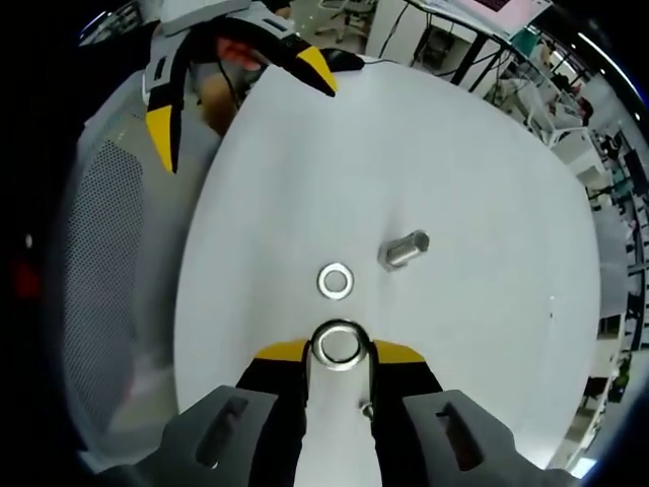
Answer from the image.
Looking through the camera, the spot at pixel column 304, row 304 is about 7.9in away.
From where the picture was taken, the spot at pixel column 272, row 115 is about 9.8in away.
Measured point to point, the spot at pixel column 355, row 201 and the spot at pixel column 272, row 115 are 6.8in apart.
